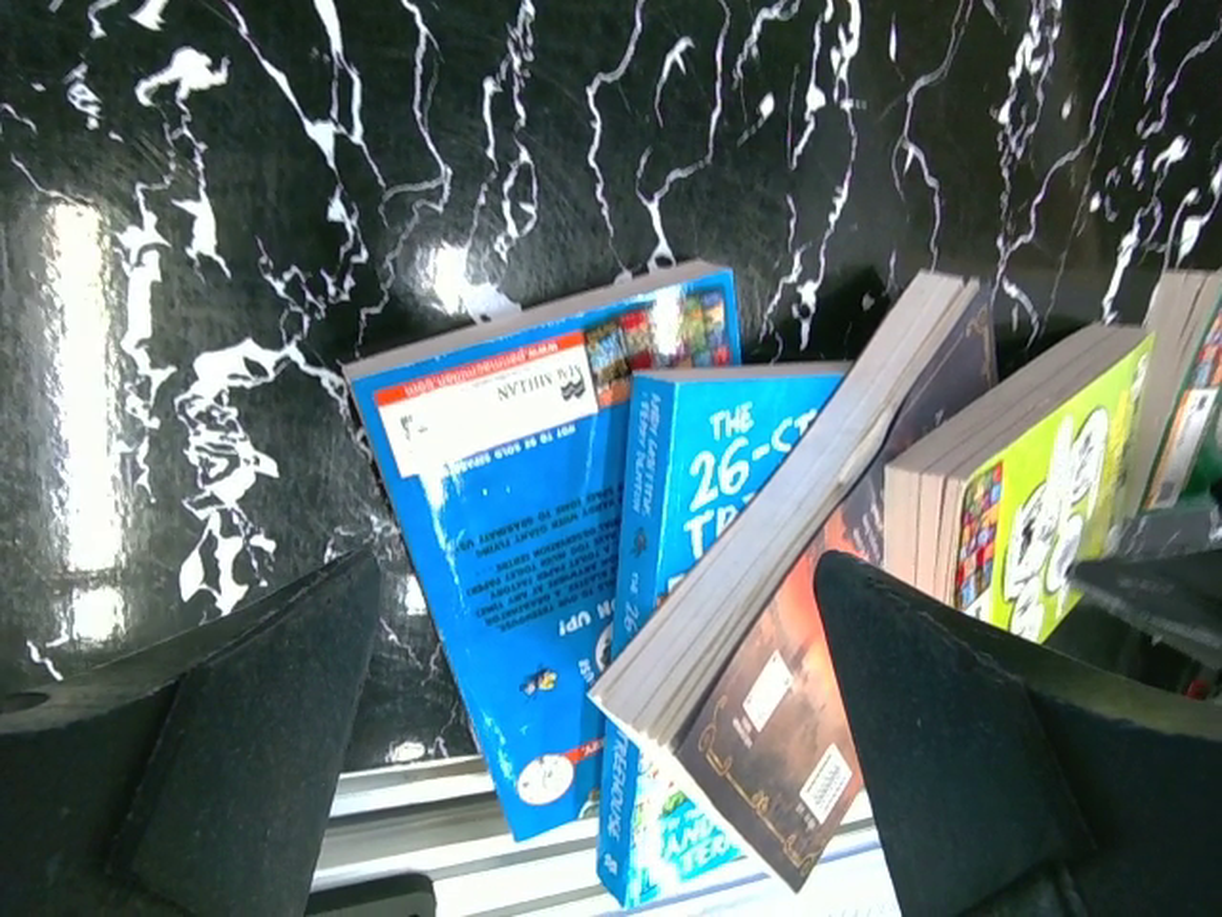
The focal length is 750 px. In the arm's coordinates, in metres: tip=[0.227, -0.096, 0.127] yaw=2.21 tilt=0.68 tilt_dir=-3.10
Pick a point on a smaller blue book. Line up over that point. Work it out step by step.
Smaller blue book: pixel (711, 430)
Spot straight below the gripper: (477, 436)
Gap right in the picture ≈ 0.068 m
Gap up in the picture ≈ 0.002 m
Picture right, in the arm's axes = (cos(yaw), sin(yaw)) = (cos(2.21), sin(2.21)) = (-0.597, 0.803)
Picture up, in the arm's axes = (-sin(yaw), cos(yaw)) = (-0.803, -0.597)
Move = gap right × picture right + gap up × picture up = 0.068 × (-0.597, 0.803) + 0.002 × (-0.803, -0.597) = (-0.042, 0.053) m
Target = tip + move = (0.227, -0.096) + (-0.042, 0.053) = (0.185, -0.043) m
Length of the move = √((-0.042)² + 0.053²) = 0.068 m
Lined up before moving (within 0.02 m)? 0.068 ≥ 0.02, so no
